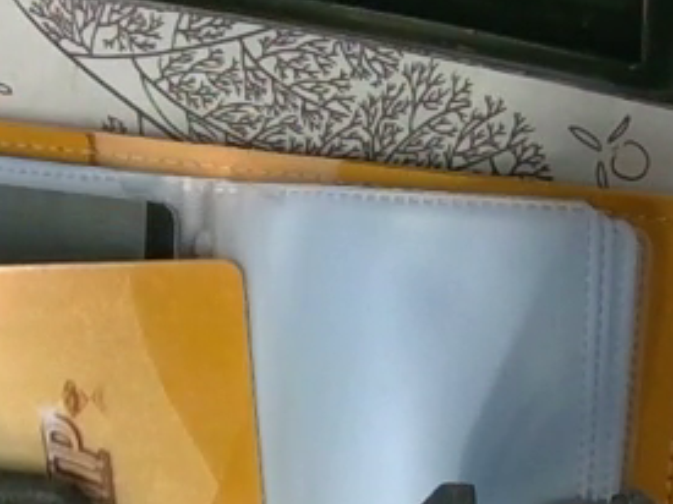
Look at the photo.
Taking depth into account, point (x=37, y=277) and point (x=307, y=101) are 0.047 meters apart.
Point (x=37, y=277) has a depth from the camera of 0.167 meters.
Point (x=307, y=101) lies at roughly 0.169 meters from the camera.
Point (x=182, y=451) sits 0.168 meters from the camera.
The distance between the lens and point (x=28, y=314) is 0.168 meters.
